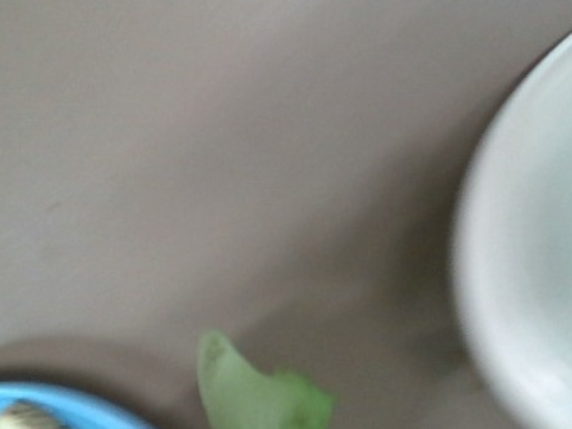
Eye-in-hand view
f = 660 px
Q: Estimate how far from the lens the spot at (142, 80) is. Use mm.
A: 268 mm.
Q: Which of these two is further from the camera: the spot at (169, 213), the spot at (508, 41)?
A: The spot at (169, 213).
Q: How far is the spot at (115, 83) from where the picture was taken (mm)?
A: 270 mm.
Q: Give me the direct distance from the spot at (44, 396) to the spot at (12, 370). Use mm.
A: 30 mm.
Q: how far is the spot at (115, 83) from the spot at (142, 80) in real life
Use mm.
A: 12 mm.
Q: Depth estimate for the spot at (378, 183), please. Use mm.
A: 261 mm.
